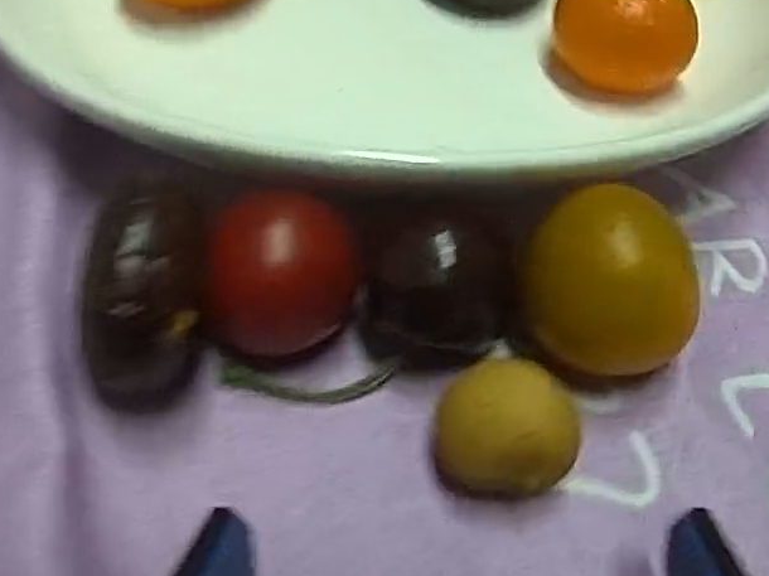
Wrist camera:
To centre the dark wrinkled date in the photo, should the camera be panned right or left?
left
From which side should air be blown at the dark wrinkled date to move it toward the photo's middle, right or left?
left
